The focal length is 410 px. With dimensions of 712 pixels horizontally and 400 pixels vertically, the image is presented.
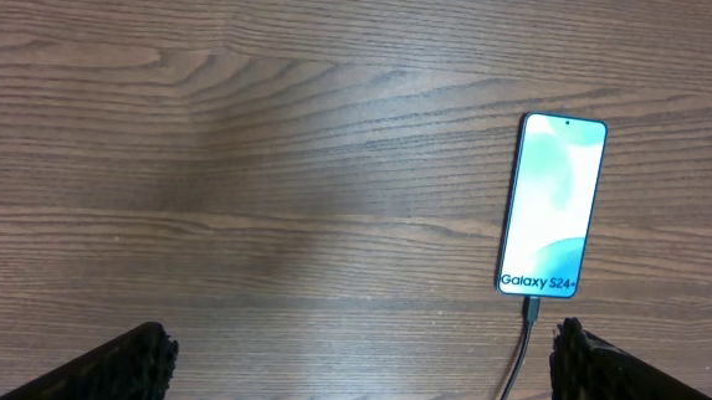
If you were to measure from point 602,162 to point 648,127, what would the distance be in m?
0.06

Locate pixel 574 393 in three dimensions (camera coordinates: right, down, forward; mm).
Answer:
(48, 43, 87)

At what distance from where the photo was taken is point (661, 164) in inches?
13.91

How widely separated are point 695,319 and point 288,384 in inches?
15.51

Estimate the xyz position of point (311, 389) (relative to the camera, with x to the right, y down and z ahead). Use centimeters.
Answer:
(-3.9, 16.7, 35.4)

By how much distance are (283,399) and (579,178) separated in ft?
1.05

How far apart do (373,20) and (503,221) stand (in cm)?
19.9

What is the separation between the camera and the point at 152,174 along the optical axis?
317mm

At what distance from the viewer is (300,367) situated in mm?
350

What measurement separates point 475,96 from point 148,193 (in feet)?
0.89

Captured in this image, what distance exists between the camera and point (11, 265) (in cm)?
31.8

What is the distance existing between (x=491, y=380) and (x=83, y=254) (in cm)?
36.6

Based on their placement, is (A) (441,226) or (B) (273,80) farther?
(A) (441,226)

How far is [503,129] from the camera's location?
0.34 m

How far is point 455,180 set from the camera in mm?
338

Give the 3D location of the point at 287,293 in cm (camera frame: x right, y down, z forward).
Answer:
(-5.7, 7.9, 34.0)

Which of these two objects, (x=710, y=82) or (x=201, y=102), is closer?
(x=201, y=102)

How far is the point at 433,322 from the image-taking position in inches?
13.98

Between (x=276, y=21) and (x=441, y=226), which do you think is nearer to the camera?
(x=276, y=21)

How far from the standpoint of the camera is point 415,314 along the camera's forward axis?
35.3 centimetres

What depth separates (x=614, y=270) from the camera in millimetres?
364
